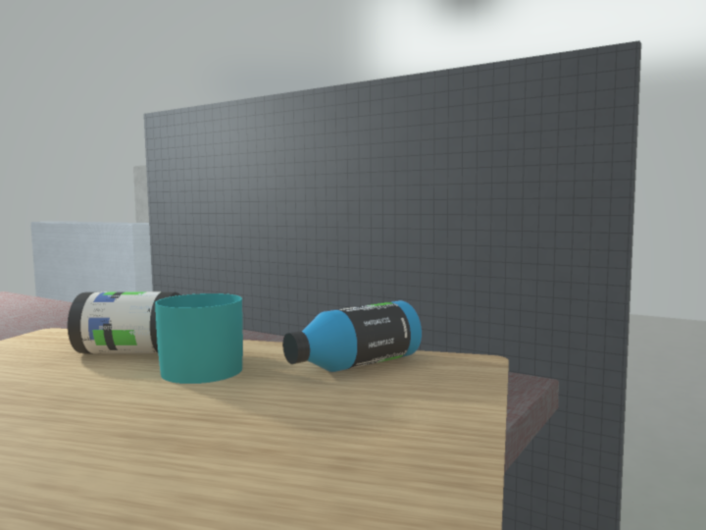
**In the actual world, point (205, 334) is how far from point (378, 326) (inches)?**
Roughly 6.6 in

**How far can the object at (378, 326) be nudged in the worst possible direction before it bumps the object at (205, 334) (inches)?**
Roughly 1.7 in

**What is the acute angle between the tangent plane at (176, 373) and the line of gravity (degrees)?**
Roughly 3 degrees

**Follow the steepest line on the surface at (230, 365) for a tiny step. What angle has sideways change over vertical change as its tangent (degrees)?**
Roughly 3 degrees

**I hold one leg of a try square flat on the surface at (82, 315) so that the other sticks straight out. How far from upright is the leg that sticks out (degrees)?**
Roughly 65 degrees

